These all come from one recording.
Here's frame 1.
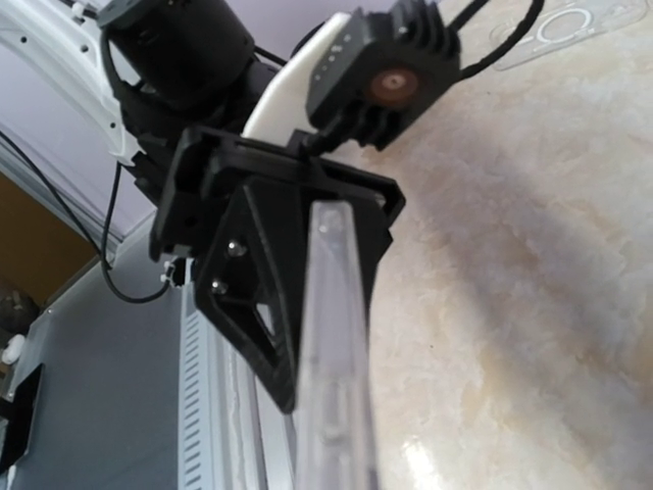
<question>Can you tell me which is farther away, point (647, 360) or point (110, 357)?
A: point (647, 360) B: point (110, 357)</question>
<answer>B</answer>
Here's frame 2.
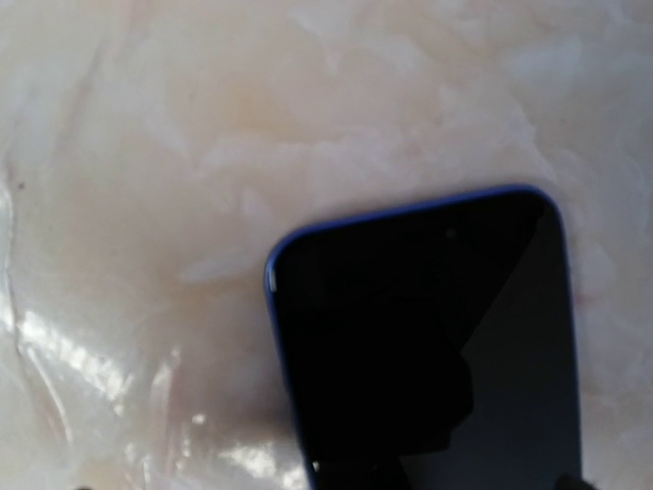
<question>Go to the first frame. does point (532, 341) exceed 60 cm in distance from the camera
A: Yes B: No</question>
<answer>B</answer>
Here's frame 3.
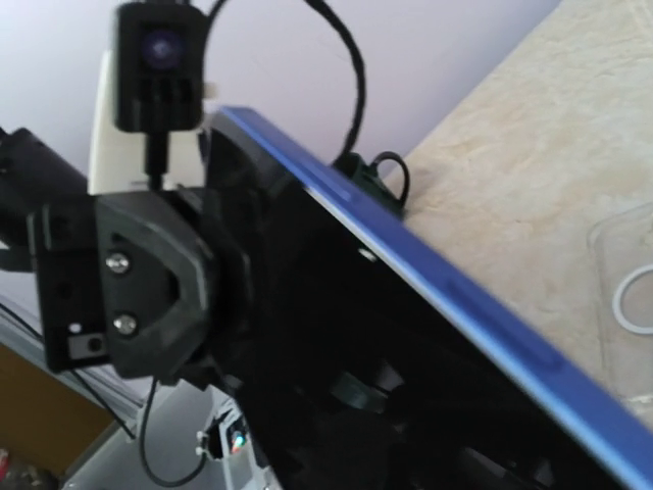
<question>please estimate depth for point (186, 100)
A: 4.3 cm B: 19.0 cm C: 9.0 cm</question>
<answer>B</answer>
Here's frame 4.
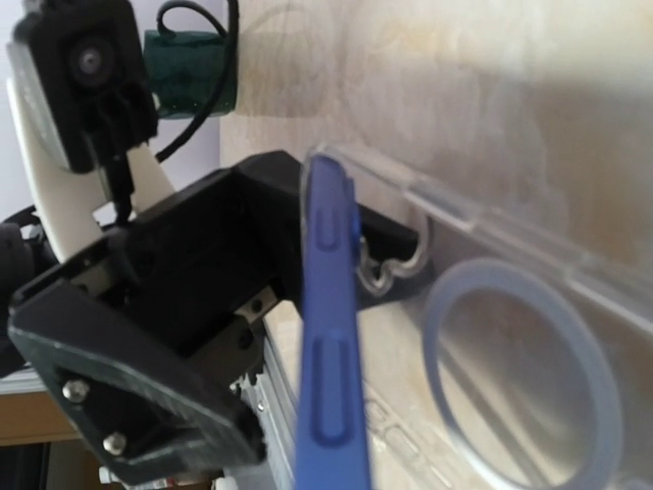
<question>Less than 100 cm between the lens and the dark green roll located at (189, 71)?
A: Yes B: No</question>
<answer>A</answer>
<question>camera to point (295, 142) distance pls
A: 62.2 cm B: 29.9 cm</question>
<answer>B</answer>
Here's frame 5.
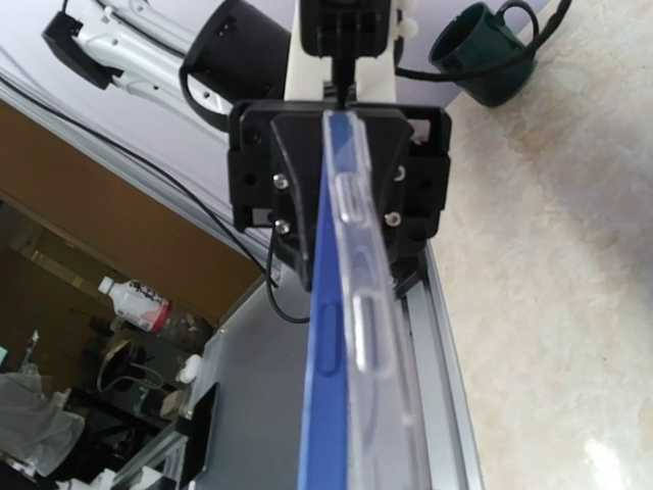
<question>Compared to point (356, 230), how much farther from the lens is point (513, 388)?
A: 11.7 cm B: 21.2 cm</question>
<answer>B</answer>
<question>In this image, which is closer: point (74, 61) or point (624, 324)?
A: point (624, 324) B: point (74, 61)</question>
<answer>A</answer>
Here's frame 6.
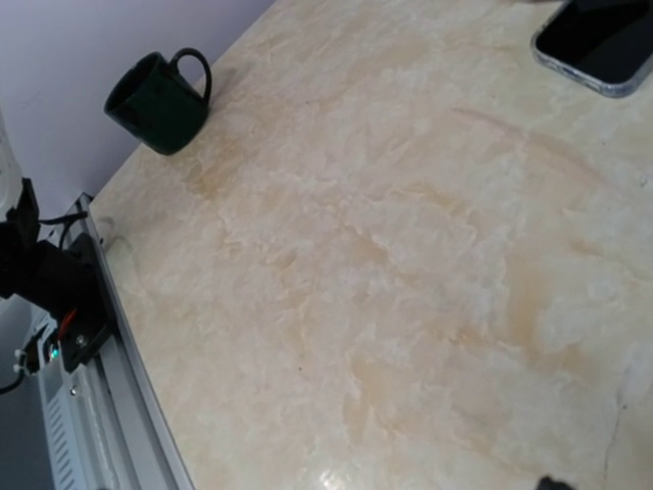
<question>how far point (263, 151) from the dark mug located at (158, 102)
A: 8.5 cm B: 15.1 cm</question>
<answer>B</answer>
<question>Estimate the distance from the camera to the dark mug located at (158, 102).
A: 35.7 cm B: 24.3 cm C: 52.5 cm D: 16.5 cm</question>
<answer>C</answer>
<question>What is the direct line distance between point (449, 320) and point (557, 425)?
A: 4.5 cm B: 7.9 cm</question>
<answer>B</answer>
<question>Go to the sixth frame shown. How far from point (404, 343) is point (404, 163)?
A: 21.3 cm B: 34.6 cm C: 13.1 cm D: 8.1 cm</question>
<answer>C</answer>
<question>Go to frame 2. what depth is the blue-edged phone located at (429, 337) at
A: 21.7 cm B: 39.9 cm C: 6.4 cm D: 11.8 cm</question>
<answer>D</answer>
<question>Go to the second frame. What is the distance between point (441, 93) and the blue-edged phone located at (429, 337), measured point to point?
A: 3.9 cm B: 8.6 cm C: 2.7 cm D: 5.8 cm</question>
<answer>D</answer>
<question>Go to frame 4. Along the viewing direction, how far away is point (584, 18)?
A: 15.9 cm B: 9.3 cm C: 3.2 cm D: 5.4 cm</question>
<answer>B</answer>
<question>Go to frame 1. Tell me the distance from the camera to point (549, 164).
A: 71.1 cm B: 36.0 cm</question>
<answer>B</answer>
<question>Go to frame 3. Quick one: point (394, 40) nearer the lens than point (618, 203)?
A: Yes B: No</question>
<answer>B</answer>
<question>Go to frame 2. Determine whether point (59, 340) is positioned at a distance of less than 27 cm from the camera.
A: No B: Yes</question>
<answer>B</answer>
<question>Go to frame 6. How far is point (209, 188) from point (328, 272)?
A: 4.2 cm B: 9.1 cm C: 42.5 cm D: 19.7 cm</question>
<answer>D</answer>
